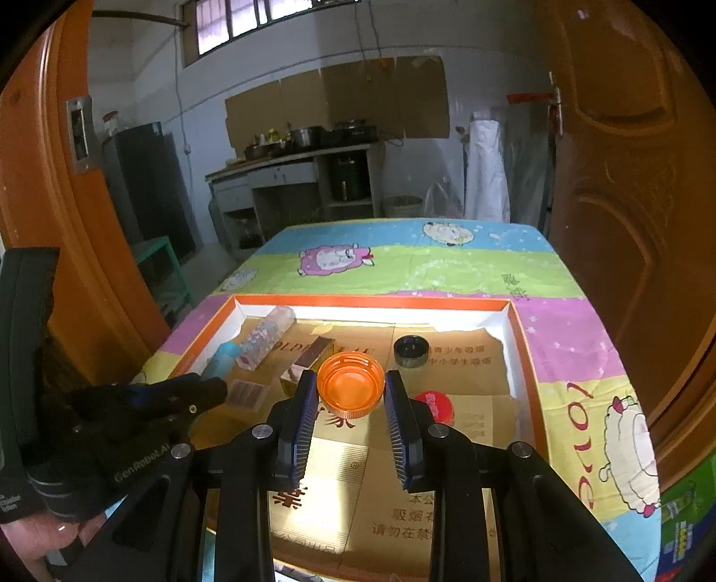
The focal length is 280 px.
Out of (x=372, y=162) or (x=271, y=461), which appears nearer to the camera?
(x=271, y=461)

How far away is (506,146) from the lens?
55.34 inches

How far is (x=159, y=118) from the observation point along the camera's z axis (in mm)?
1837

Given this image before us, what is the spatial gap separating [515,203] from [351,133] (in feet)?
3.348

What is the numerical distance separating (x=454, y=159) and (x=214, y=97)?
2136mm

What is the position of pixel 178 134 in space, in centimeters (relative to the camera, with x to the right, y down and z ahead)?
(-173.9, -171.8, 194.9)

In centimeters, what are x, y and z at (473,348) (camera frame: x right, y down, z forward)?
(10.7, 3.7, 22.7)

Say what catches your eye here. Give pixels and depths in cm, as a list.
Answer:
- orange bottle cap [350, 388]: 11.7 cm
- kitchen counter [296, 170]: 153.4 cm
- colourful sheep-print cloth [403, 259]: 38.6 cm

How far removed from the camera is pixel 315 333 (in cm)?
27.9

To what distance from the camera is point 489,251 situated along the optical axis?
0.381 m

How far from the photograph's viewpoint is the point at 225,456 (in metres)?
0.066

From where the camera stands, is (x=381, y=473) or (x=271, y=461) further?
(x=381, y=473)

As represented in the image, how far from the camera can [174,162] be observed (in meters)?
2.127

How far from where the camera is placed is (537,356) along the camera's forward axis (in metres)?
0.212

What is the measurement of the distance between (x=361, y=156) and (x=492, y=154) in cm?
78.8

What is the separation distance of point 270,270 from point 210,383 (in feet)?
0.938

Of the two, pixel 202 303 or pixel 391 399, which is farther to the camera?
pixel 202 303

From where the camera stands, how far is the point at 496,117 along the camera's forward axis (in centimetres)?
145.1
